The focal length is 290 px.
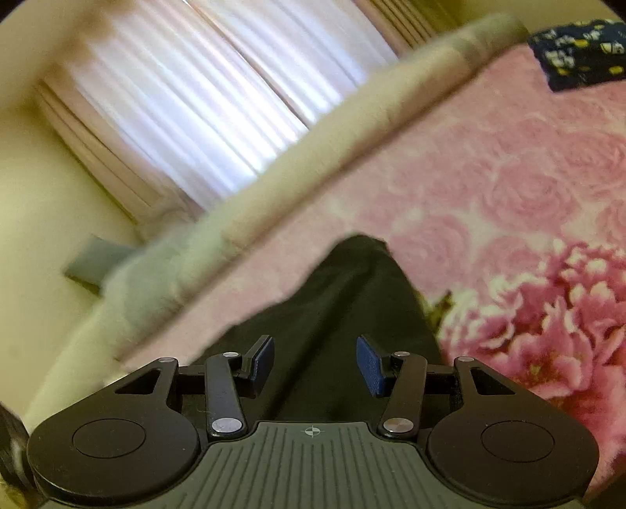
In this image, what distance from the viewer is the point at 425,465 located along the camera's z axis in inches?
1.64

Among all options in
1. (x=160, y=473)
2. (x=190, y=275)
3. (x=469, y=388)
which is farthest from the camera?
(x=190, y=275)

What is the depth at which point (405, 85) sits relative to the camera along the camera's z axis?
0.598 meters

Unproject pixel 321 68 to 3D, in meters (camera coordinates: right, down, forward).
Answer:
(0.065, -1.262, 1.496)

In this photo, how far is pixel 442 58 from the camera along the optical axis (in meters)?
0.550

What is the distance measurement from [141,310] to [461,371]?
111.5 cm

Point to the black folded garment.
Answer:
[344, 313]

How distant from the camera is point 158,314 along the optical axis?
0.924 meters

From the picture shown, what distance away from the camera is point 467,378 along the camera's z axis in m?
0.071

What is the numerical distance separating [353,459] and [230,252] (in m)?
0.810

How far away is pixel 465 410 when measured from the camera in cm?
5.5

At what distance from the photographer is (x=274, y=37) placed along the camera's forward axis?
1354 millimetres

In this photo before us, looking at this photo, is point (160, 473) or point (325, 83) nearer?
point (160, 473)

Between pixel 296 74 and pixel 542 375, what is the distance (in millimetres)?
1924

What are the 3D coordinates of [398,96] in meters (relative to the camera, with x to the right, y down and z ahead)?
(0.220, -0.432, 0.606)

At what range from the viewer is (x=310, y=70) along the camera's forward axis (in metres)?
1.510

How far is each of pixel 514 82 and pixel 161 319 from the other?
1.236 meters
